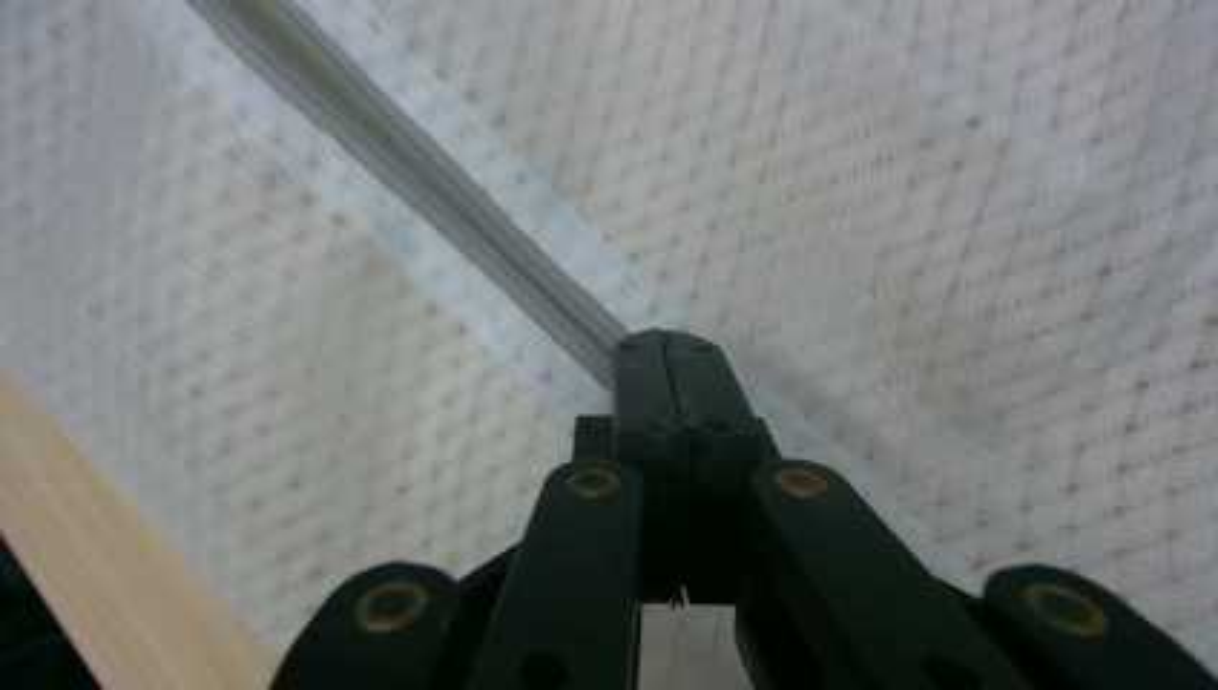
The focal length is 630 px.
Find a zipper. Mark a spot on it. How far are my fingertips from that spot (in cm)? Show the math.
Where the fingertips would meet: at (657, 381), depth ≈ 11.2 cm
Zipper: at (417, 159), depth ≈ 13.4 cm
Forward = object depth - fingertip depth = 13.4 - 11.2 = 2.2 cm
Right of the fingertips ≈ -5.0 cm
Down from the fingertips ≈ -4.6 cm
Distance = √(forward² + right² + down²) = √(2.2² + (-5.0)² + (-4.6)²) = 7.1 cm
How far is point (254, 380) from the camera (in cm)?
13.3
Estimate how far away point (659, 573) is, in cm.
7.6
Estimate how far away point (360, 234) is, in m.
0.132
